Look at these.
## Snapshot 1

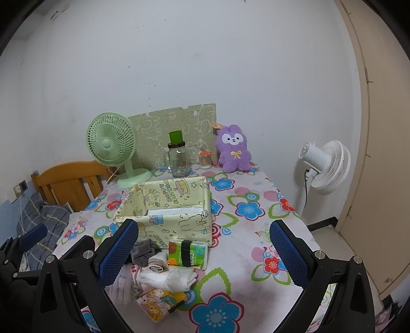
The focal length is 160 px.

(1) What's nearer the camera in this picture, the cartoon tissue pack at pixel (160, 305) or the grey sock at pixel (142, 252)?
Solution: the cartoon tissue pack
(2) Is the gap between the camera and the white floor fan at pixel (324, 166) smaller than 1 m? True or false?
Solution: true
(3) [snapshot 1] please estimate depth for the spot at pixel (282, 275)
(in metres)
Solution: 0.217 m
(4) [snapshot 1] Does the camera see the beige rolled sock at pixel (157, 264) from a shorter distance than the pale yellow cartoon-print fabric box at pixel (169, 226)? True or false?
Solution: true
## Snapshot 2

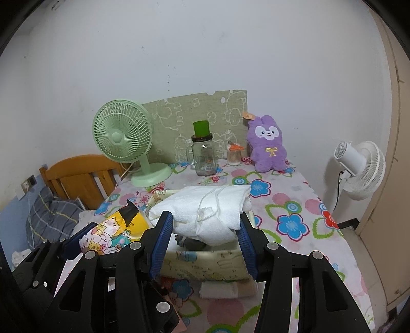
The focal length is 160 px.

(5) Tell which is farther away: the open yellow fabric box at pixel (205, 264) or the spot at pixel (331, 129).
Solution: the spot at pixel (331, 129)
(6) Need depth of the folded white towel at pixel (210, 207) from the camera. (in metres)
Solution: 0.104 m
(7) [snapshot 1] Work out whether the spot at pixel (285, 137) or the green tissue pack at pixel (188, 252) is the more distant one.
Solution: the spot at pixel (285, 137)
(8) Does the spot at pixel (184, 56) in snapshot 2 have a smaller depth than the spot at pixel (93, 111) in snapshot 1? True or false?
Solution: true
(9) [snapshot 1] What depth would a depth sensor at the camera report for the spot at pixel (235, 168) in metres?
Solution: 0.635 m
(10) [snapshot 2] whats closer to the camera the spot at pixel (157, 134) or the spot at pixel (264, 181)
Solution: the spot at pixel (264, 181)
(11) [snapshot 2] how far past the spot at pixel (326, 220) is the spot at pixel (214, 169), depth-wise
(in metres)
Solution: 0.267 m
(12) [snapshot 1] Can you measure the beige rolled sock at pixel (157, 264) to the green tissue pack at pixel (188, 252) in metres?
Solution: 0.064 m
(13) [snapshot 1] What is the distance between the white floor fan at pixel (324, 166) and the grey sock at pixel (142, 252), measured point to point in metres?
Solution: 0.796 m
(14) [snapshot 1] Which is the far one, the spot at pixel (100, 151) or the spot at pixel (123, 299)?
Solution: the spot at pixel (100, 151)
